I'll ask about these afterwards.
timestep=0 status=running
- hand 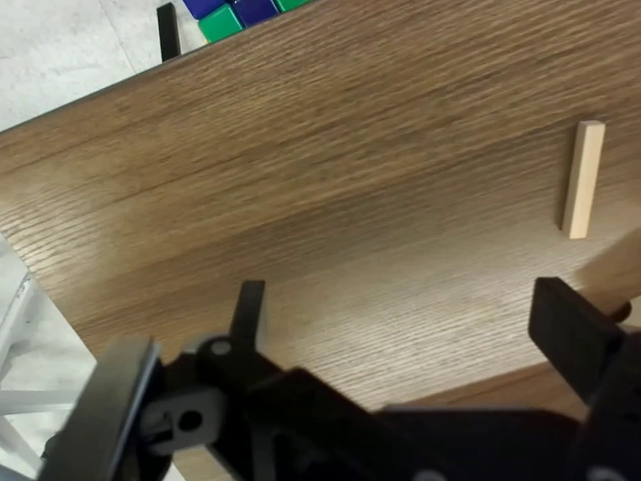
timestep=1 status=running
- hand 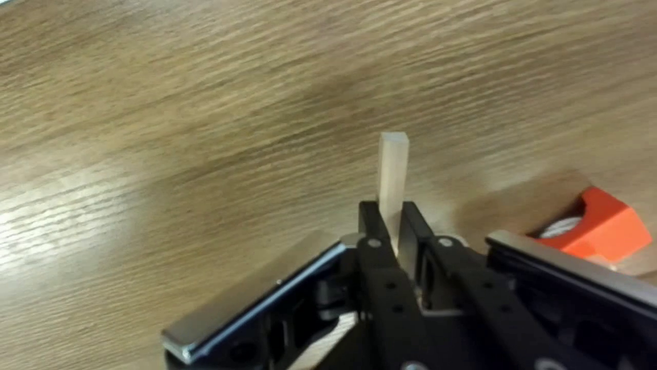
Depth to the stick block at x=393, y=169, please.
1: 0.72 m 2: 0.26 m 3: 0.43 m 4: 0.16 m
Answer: 4
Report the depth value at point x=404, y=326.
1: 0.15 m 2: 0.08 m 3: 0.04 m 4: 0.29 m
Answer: 2
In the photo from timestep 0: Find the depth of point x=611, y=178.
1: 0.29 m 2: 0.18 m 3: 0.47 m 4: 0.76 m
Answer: 1
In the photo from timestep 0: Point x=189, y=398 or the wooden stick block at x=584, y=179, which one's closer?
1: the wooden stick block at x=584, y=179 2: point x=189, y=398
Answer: 2
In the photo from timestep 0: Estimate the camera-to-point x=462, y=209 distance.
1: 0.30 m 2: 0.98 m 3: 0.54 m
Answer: 1
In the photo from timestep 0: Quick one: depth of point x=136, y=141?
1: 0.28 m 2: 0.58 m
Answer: 1
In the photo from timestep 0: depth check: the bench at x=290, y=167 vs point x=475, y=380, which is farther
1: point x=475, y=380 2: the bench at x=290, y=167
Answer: 1
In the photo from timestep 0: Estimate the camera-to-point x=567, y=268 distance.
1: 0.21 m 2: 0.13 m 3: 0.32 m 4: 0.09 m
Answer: 3
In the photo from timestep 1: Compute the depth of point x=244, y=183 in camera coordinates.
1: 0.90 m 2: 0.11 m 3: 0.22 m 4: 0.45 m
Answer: 3
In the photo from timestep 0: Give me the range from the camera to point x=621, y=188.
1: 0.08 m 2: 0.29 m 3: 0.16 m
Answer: 2
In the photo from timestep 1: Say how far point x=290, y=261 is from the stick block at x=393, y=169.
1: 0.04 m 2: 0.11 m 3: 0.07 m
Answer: 3
